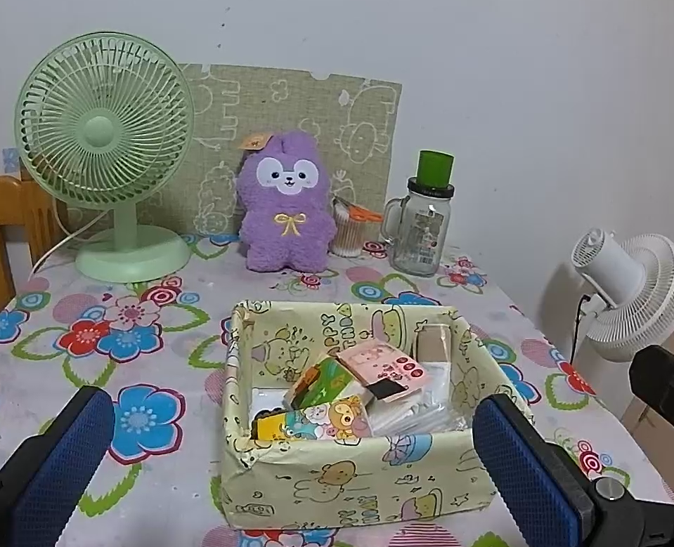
<question>Please tell me whether the surface at (x=347, y=197) or the box seen at (x=343, y=471) is farther from the camera.</question>
<answer>the surface at (x=347, y=197)</answer>
<question>Give me the depth of the surface at (x=494, y=147). Roughly is fine.</question>
<answer>75 cm</answer>
<question>Determine the distance from the surface at (x=67, y=3) to the box seen at (x=343, y=471). Roughly is fine.</question>
<answer>73 cm</answer>
<question>what is distance between the surface at (x=347, y=197) and the surface at (x=89, y=378)
Roughly is fine.</question>
<answer>51 cm</answer>
<question>Which lies at a shorter distance from the camera: the surface at (x=56, y=31) or the surface at (x=89, y=378)?</question>
<answer>the surface at (x=89, y=378)</answer>
<question>ok so the surface at (x=294, y=159) and the surface at (x=166, y=314), which one is further away from the camera in this shot</question>
<answer>the surface at (x=294, y=159)</answer>
<question>In this photo, does the surface at (x=67, y=3) lie less than 20 cm from the point the shot was taken from?</question>
<answer>nope</answer>
